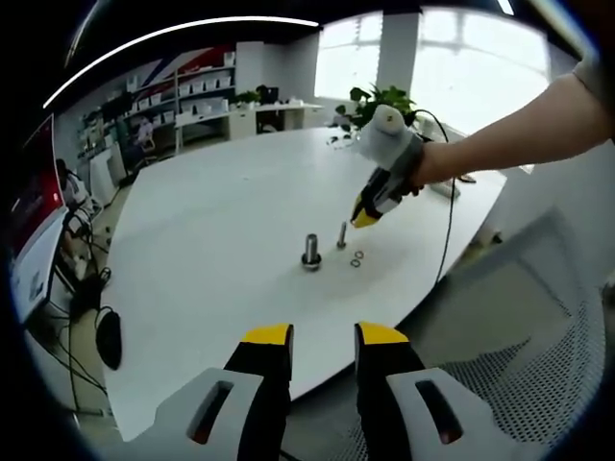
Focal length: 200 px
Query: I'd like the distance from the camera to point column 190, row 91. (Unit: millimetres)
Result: approximately 3236 millimetres
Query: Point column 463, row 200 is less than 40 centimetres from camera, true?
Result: no
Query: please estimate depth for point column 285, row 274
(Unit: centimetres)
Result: approximately 34.5 centimetres
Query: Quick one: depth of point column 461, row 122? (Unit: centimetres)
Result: approximately 172.5 centimetres
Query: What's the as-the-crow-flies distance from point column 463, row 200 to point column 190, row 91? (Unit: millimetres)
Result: approximately 5577 millimetres
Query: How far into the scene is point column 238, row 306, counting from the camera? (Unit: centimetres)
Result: approximately 28.8 centimetres
